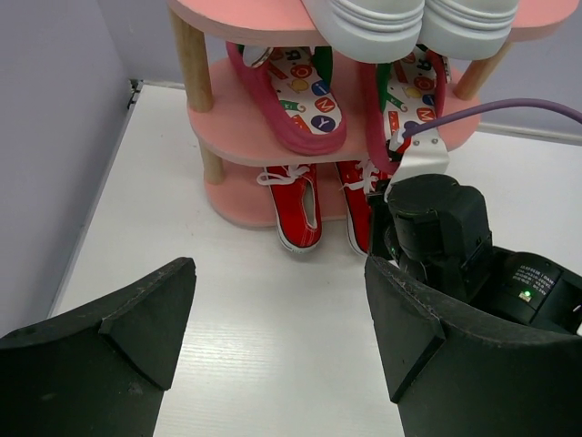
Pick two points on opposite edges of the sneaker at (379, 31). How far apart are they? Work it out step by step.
Real span ≈ 7.1 cm
Edges: (319, 31), (419, 31)
Apparent span = 419 - 319 = 100 px
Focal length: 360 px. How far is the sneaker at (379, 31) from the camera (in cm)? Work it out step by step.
Distance = focal length * real span / apparent span = 360 * 7.1 / 100 = 25.6 cm
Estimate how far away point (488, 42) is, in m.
0.25
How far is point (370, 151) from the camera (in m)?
0.42
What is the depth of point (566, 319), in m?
0.26
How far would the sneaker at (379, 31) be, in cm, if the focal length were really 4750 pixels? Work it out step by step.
Distance = focal length * real span / apparent span = 4750 * 7.1 / 100 = 337.2 cm
